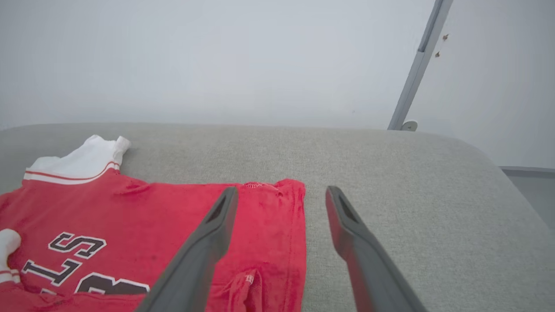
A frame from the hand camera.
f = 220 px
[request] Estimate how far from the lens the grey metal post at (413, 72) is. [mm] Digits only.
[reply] 525
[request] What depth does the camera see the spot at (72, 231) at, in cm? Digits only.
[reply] 25.0
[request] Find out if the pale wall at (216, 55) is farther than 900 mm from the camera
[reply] no
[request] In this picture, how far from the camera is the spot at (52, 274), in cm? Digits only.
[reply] 21.5
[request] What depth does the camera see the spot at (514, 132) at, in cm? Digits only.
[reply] 65.4
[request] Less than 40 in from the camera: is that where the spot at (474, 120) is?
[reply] yes
